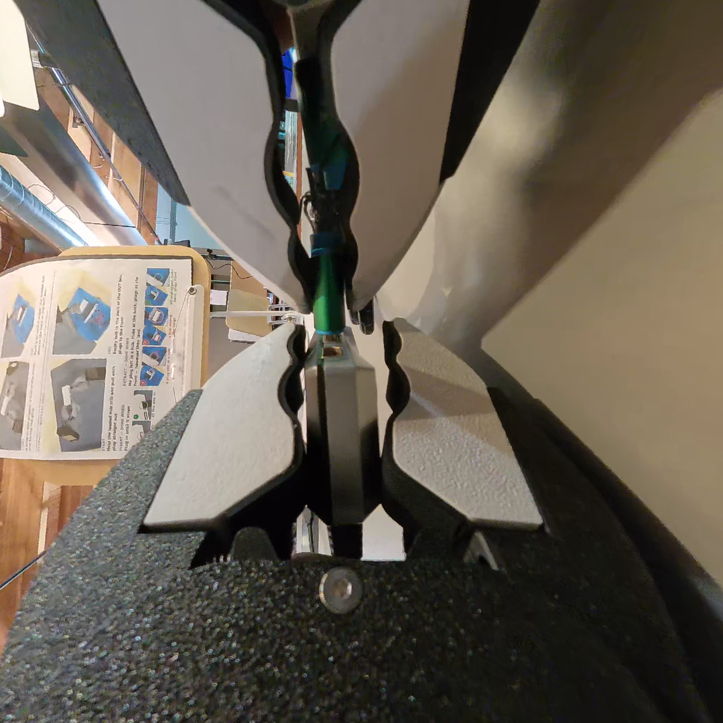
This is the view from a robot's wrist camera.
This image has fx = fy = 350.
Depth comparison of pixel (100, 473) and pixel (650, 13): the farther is pixel (100, 473).
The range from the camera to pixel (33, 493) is 3.51 m.
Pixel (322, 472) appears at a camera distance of 0.08 m.
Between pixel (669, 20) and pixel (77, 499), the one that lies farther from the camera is pixel (77, 499).
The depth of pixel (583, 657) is 0.05 m.
